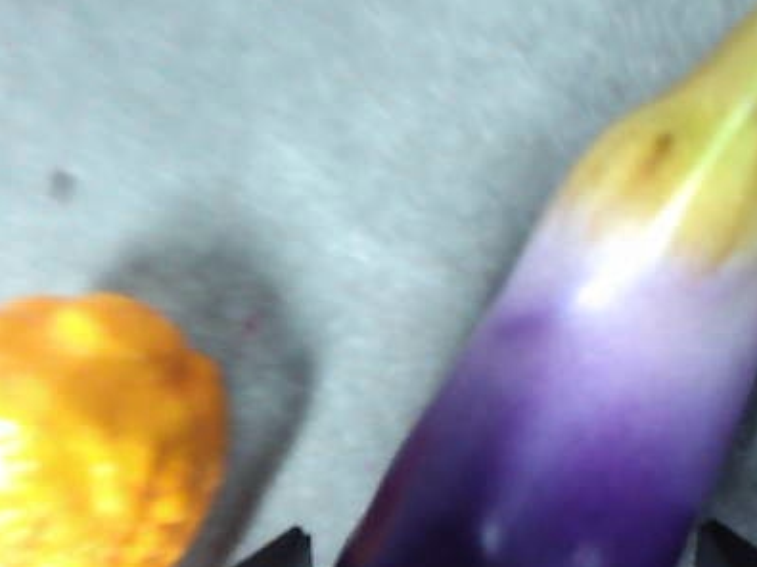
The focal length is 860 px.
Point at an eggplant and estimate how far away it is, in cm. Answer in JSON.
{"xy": [545, 543], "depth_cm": 9.5}
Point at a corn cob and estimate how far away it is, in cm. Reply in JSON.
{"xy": [29, 523], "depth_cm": 12.0}
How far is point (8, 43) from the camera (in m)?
0.152
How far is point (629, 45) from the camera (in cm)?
12.4
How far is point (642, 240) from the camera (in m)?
0.098
